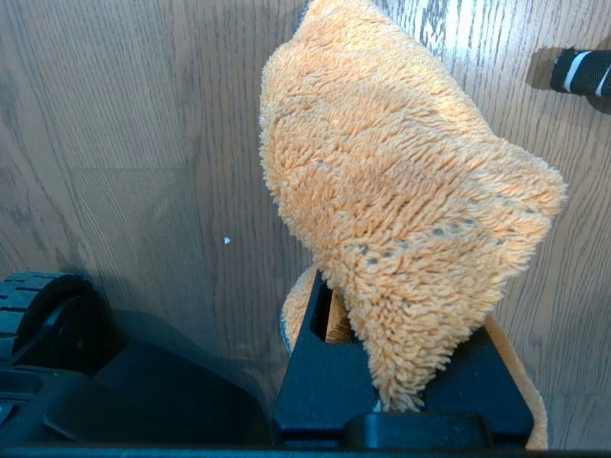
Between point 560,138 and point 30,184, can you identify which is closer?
point 560,138

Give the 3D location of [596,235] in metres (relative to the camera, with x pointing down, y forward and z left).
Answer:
(0.007, 0.411, -0.314)

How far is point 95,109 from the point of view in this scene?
0.419 meters

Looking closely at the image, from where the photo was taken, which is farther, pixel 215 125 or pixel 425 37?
pixel 215 125

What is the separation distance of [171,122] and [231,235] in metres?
0.130

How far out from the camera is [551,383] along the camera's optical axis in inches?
19.67

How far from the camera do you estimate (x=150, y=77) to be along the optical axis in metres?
0.400

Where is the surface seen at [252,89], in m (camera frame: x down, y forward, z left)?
(-0.132, 0.392, 0.049)

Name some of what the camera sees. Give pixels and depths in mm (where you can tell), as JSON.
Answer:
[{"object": "cloth", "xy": [402, 178]}, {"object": "floor", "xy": [97, 127], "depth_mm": 427}]

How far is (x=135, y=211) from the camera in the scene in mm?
461

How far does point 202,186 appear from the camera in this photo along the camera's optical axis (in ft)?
1.439

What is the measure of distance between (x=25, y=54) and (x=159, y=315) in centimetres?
30.1

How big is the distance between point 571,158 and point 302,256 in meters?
0.295

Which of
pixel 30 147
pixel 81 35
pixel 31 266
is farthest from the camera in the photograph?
pixel 31 266

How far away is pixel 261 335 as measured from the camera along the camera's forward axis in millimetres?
509

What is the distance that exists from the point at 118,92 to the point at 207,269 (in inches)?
7.93

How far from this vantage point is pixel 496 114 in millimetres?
372

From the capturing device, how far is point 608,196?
39.2 cm
